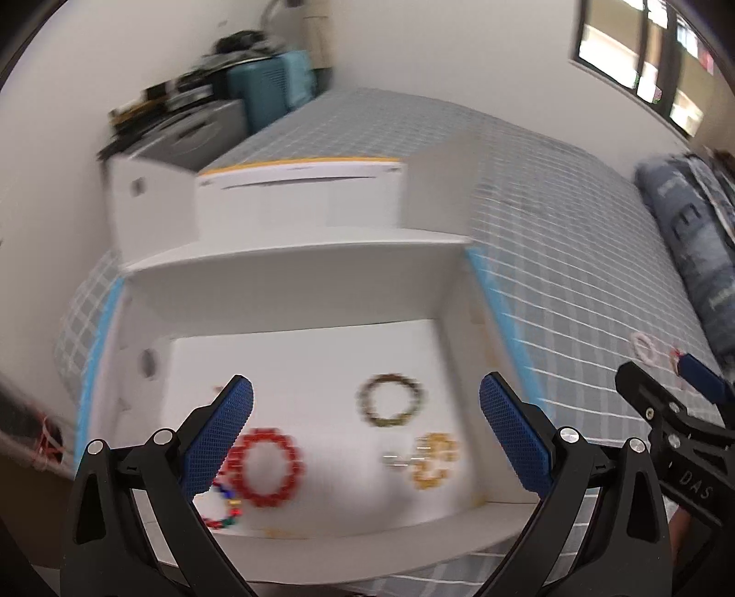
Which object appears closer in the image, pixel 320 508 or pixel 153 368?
pixel 320 508

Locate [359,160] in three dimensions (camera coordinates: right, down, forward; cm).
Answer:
(-1.0, -23.2, 42.2)

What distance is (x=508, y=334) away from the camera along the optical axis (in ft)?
0.633

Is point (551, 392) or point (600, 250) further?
point (600, 250)

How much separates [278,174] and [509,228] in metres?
0.435

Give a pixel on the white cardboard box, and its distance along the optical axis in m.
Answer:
[294, 257], 0.228 m

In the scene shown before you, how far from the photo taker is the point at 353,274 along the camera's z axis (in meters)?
0.256

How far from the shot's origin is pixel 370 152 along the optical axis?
0.662 metres

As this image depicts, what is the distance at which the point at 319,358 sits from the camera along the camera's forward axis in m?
0.295

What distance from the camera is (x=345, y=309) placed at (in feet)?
0.967

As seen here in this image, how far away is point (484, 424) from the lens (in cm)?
22.8

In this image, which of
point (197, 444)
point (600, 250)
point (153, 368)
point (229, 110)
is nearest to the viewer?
point (197, 444)

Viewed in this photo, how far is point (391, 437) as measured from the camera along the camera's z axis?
248 mm

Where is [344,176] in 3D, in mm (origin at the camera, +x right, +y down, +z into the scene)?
(-34, -201, 422)

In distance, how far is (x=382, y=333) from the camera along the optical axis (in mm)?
318

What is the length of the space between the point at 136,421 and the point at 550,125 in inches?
55.61

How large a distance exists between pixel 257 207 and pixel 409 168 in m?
0.250

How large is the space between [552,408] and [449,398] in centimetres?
13.7
